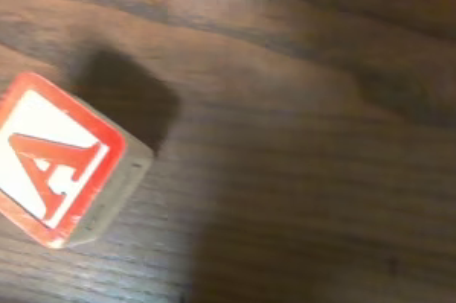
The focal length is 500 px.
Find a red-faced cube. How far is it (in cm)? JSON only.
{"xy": [54, 166], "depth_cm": 10.9}
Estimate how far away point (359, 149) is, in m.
0.126
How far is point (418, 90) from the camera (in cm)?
12.3
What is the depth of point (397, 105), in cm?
12.4
